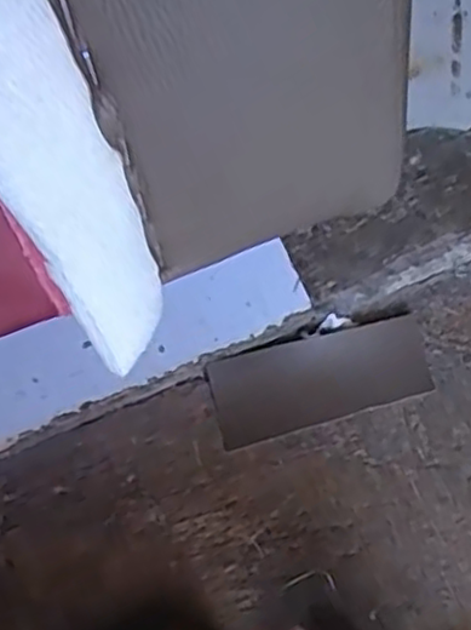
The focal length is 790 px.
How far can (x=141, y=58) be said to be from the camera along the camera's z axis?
0.19m

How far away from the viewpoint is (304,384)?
0.52m

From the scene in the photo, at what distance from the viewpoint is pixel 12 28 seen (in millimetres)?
171

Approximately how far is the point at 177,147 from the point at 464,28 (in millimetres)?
443

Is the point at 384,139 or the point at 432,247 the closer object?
the point at 384,139

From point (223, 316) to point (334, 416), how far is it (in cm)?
9.7

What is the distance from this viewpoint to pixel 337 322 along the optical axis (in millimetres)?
523

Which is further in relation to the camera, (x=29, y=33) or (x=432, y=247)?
(x=432, y=247)

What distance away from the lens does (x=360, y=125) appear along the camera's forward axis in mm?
216

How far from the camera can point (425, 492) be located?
0.48 meters

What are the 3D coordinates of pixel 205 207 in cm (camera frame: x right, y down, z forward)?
(-0.8, -3.0, 23.3)

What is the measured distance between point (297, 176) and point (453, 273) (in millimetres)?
335

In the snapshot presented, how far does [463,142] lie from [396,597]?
1.025ft

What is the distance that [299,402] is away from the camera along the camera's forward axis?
51.2 centimetres

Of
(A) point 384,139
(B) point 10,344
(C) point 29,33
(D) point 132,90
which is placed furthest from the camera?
(B) point 10,344

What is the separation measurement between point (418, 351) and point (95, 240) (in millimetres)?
346

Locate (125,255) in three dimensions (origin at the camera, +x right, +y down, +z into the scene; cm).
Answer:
(-3.0, -1.6, 22.8)

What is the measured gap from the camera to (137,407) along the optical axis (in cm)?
52.5

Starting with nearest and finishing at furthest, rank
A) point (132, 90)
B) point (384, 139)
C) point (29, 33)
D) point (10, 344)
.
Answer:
point (29, 33)
point (132, 90)
point (384, 139)
point (10, 344)

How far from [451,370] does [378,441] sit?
0.07 meters

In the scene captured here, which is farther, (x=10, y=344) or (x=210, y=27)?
(x=10, y=344)

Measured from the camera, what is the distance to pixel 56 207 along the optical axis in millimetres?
200

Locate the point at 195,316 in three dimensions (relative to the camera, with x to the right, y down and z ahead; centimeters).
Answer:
(-2.5, 0.2, 52.2)
